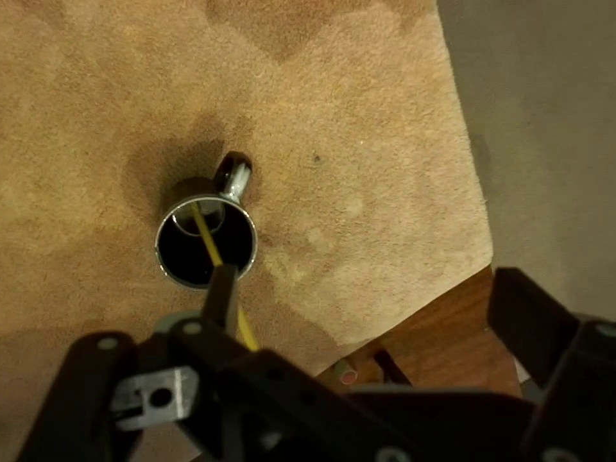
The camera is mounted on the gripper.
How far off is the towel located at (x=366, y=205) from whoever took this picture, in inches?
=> It's roughly 18 inches from the lens.
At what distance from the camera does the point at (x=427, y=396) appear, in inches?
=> About 4 inches from the camera.
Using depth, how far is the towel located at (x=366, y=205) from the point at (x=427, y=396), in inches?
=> It's about 14 inches.
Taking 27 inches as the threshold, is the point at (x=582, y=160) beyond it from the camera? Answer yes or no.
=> yes
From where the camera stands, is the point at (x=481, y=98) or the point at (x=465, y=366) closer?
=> That's the point at (x=465, y=366).
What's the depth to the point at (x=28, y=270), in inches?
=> Depth: 15 inches.
